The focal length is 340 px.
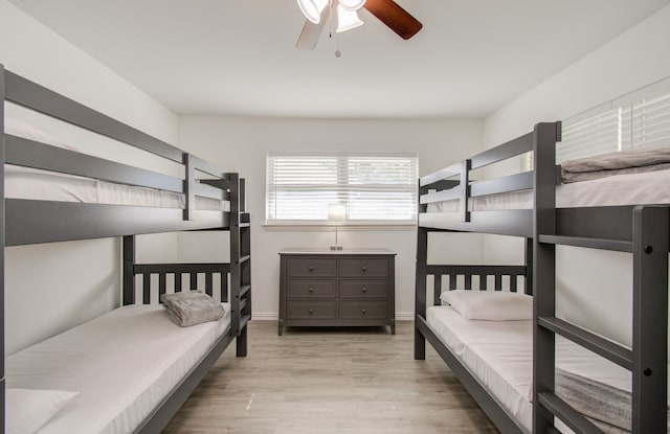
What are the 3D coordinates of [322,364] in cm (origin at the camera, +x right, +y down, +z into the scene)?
(-10, 122, 282)

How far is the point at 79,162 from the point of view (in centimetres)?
111

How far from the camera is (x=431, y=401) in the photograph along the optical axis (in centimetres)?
227

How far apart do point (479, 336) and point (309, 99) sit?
2.59 m

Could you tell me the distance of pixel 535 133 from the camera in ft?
4.11

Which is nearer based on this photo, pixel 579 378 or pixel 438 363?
pixel 579 378

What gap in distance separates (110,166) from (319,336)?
271 cm

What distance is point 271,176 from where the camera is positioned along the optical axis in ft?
13.5

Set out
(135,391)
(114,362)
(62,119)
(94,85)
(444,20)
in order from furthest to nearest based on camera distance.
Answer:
(94,85), (444,20), (114,362), (135,391), (62,119)

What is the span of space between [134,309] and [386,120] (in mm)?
3205

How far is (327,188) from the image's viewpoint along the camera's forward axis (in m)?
4.11

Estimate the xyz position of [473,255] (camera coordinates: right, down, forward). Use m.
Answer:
(1.66, 0.46, 4.11)

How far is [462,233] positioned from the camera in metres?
4.12

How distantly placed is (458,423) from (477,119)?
3299mm

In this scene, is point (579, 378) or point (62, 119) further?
point (579, 378)

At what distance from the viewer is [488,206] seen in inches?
68.3

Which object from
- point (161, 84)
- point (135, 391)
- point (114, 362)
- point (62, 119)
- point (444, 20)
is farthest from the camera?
point (161, 84)

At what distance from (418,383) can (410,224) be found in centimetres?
197

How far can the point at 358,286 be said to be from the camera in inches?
142

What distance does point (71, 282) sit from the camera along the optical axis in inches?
96.7

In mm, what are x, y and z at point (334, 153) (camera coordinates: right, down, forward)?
(-6, -761, 4086)

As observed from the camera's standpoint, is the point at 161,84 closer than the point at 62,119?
No

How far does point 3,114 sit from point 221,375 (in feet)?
7.59
